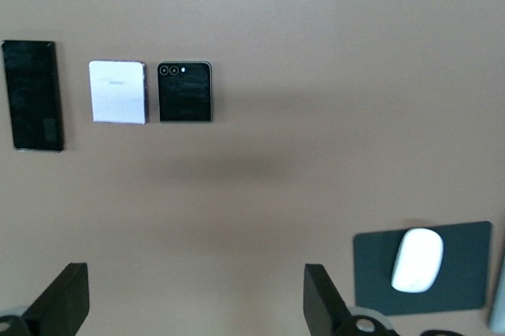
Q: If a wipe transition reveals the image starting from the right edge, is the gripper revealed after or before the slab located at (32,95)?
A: before
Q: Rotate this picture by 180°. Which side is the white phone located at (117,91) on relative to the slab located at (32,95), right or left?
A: left
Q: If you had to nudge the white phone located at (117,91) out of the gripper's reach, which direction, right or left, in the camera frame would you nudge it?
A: left
